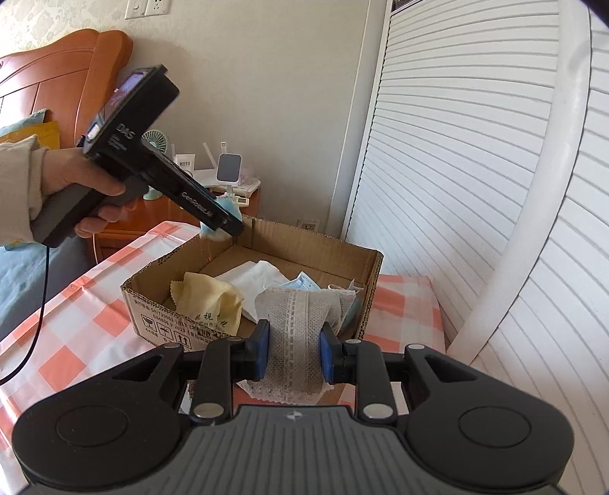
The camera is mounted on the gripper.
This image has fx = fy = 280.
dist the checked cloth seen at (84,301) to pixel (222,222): 27.4cm
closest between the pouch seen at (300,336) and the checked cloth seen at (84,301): The pouch
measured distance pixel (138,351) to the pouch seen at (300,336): 26.8cm
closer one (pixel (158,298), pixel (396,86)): Pixel (158,298)
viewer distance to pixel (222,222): 25.6cm
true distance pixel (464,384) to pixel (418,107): 67.2cm
